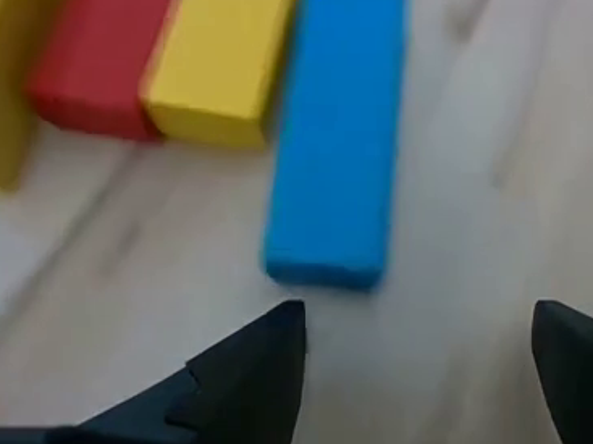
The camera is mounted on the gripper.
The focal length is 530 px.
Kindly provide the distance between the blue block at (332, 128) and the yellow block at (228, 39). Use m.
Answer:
The yellow block at (228, 39) lies at a distance from the blue block at (332, 128) of about 0.031 m.
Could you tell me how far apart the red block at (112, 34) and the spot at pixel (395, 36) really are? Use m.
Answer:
The distance from the red block at (112, 34) to the spot at pixel (395, 36) is 0.062 m.
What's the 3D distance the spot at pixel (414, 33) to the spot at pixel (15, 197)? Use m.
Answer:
The spot at pixel (414, 33) and the spot at pixel (15, 197) sit about 0.104 m from each other.
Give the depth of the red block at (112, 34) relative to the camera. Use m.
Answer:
The camera sees the red block at (112, 34) at a depth of 0.121 m.
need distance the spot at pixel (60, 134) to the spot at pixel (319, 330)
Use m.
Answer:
The distance from the spot at pixel (60, 134) to the spot at pixel (319, 330) is 0.074 m.
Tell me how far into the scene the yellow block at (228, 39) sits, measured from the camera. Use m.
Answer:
In this image, the depth of the yellow block at (228, 39) is roughly 0.119 m.
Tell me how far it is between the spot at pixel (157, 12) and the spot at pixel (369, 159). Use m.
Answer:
distance from the spot at pixel (157, 12) to the spot at pixel (369, 159) is roughly 0.058 m
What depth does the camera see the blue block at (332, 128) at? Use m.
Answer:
Measured from the camera, the blue block at (332, 128) is 0.111 m away.
